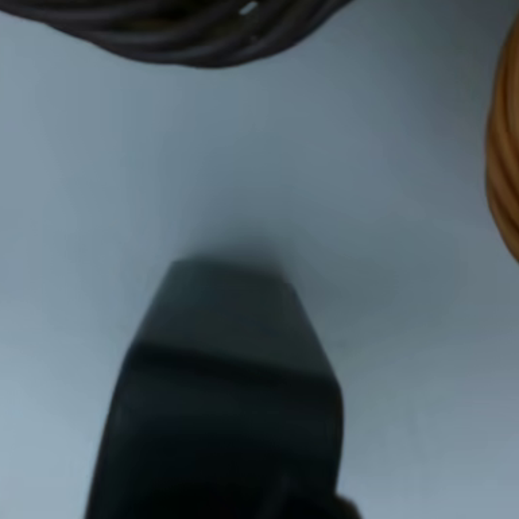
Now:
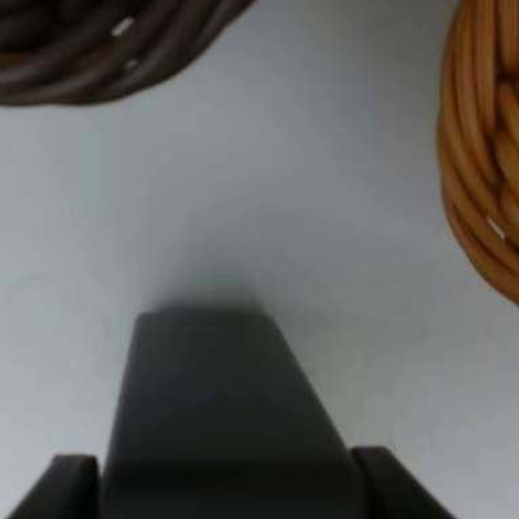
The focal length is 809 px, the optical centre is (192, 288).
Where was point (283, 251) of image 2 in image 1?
[312, 223]
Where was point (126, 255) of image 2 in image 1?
[162, 211]
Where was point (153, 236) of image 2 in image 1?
[190, 196]
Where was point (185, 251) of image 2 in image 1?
[219, 214]
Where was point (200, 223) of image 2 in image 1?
[236, 188]
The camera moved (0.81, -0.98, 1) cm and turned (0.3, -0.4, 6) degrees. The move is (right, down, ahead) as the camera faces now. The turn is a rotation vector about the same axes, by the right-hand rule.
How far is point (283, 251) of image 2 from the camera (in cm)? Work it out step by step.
Same point in image 1: (312, 223)
Lens distortion: small
Corrected for the turn = (312, 223) rotated by (-0.3, 0.4, -6) degrees = (310, 215)
Shift in y = 215 − 251 = -36 px
Pixels from centre = 215 − 288 = -73 px
Depth = (focal length × move down − pixels from centre × move ahead) / shift = (809 × (-0.98) − (-73) × 1) / (-36) = (-792.82 − (-73)) / (-36) = -719.82 / (-36) = 20.0 cm
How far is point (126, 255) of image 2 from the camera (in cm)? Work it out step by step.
Same point in image 1: (162, 211)
Lens distortion: small
Corrected for the turn = (162, 211) rotated by (-0.3, 0.4, -6) degrees = (160, 219)
Shift in y = 219 − 255 = -36 px
Pixels from centre = 219 − 288 = -69 px
Depth = (focal length × move down − pixels from centre × move ahead) / shift = (809 × (-0.98) − (-69) × 1) / (-36) = (-792.82 − (-69)) / (-36) = -723.82 / (-36) = 20.1 cm
